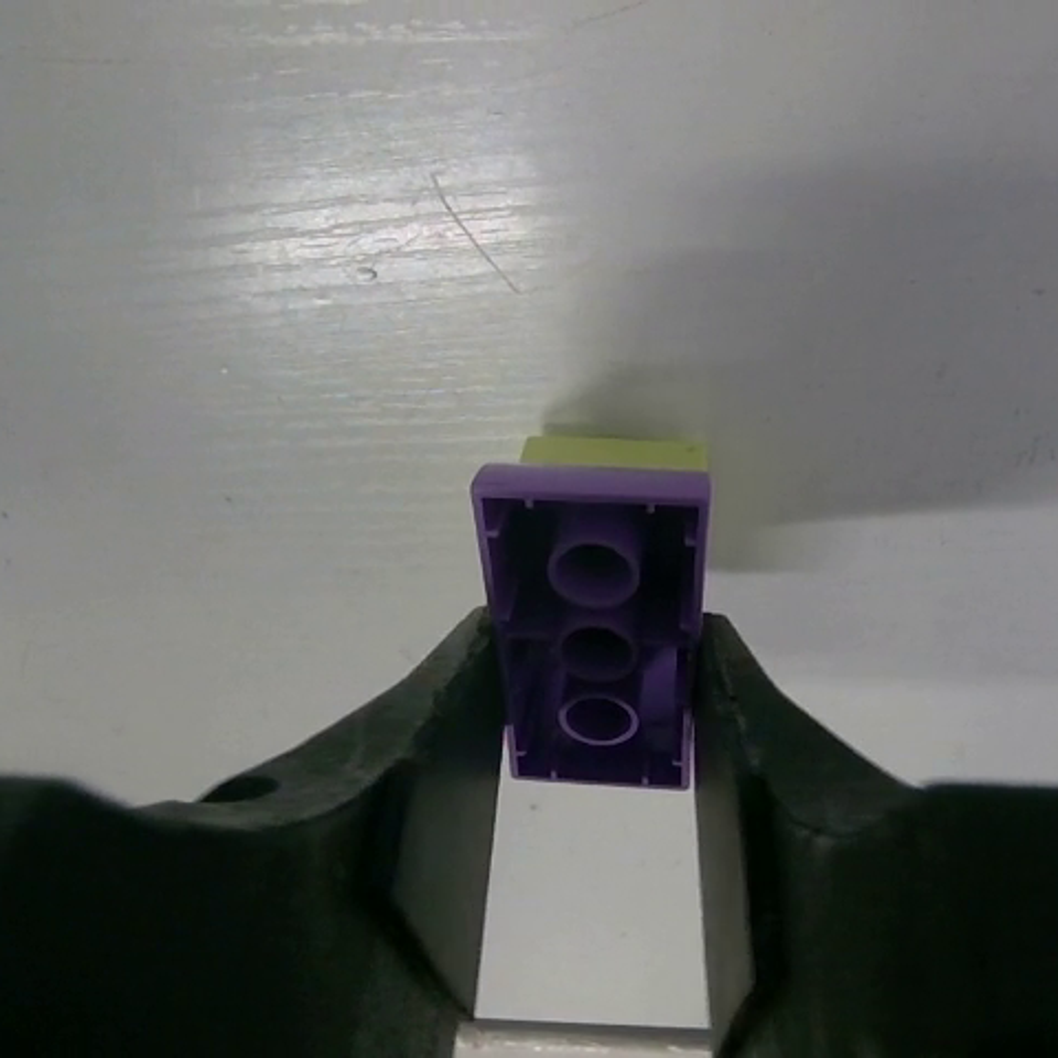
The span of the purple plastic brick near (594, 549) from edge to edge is 1.3 in.
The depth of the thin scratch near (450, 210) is 5.2 in.
